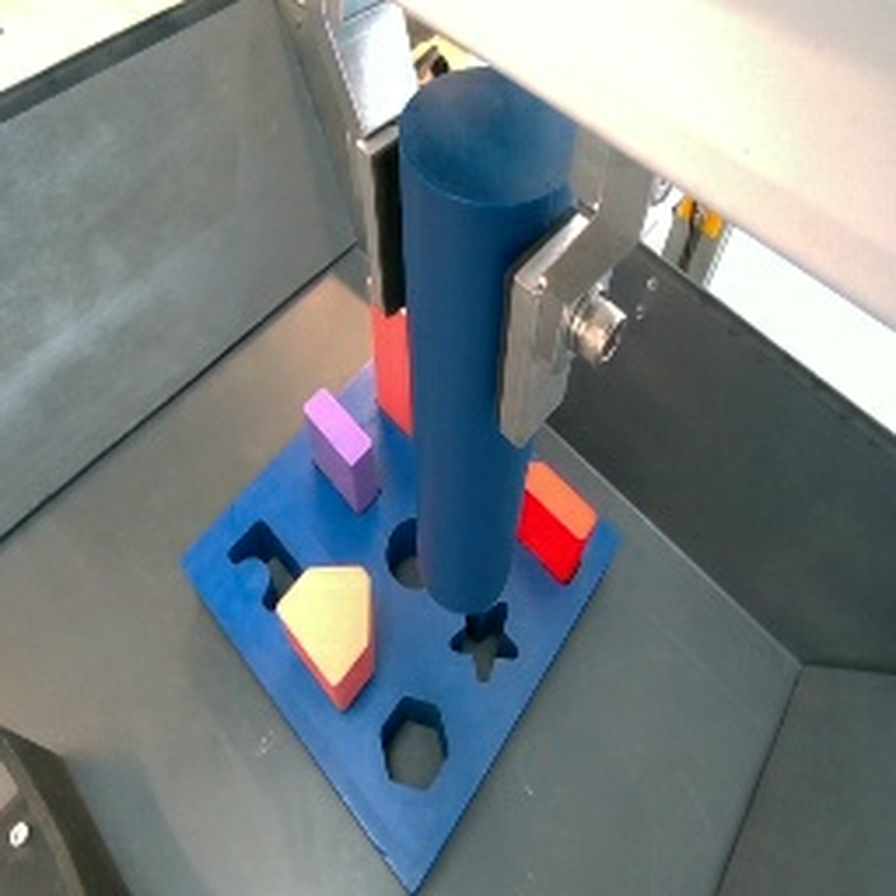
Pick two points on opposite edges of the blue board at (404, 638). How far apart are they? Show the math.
Real size ≈ 23.5 cm
Edge pixels: (218, 518), (518, 712)
Size in the image = √((518 - 218)² + (712 - 518)²) = 357 px
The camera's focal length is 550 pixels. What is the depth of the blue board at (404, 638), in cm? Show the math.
Depth = focal length · real size / size in the image = 550 · 23.5 / 357 = 36.2 cm
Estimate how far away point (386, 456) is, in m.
0.428
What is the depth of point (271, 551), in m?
0.432
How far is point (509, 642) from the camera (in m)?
0.372
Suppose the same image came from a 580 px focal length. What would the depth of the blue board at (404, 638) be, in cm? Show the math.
Depth = focal length · real size / size in the image = 580 · 23.5 / 357 = 38.2 cm
